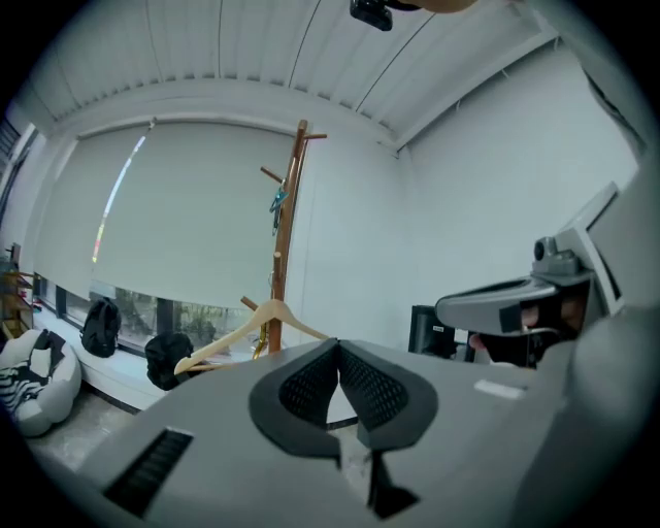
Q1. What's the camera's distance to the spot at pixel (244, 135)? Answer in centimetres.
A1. 114cm

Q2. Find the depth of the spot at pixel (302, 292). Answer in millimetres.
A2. 940mm

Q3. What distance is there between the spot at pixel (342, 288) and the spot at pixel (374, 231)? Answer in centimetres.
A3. 54cm

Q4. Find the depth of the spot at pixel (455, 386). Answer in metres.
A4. 0.04m

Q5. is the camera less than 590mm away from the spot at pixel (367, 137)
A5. no

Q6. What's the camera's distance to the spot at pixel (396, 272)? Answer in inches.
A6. 49in

